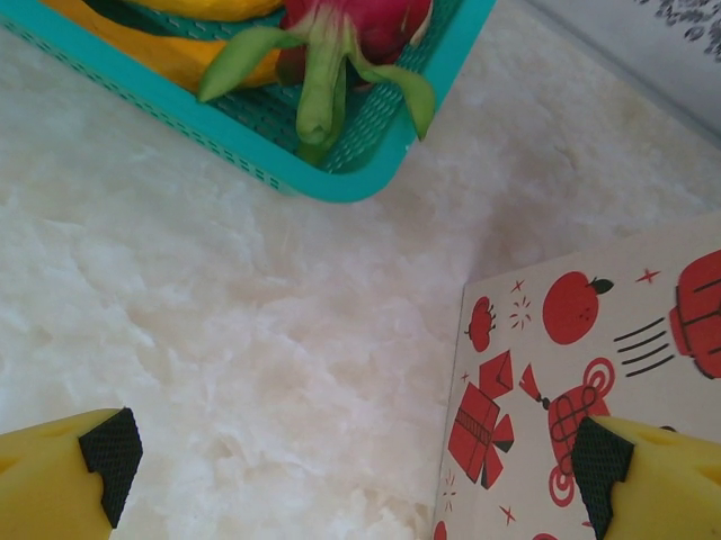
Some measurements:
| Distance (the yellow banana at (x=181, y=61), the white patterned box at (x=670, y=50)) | 18 inches |
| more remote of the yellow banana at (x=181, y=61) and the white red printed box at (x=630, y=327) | the yellow banana |
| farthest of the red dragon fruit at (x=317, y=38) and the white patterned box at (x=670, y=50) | the white patterned box |
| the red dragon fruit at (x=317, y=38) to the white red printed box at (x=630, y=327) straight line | 8 inches |
